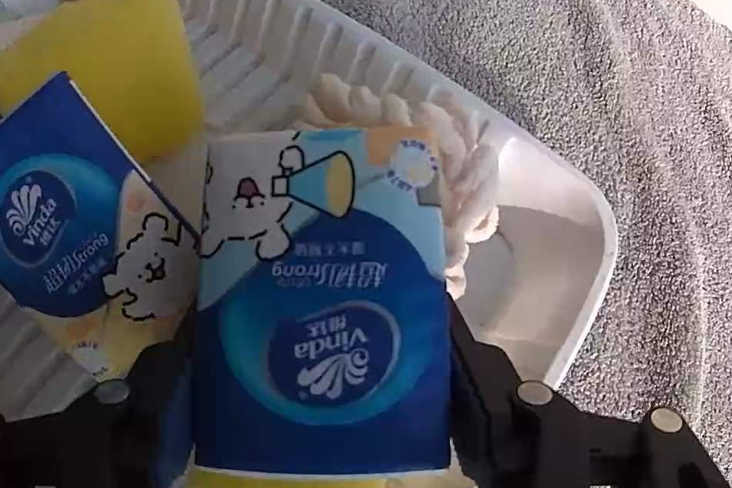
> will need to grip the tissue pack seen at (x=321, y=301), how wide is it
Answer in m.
0.050 m
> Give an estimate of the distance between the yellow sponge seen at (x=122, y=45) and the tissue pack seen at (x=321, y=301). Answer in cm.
9.8 cm
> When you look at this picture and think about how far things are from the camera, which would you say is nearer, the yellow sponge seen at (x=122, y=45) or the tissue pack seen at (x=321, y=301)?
the tissue pack
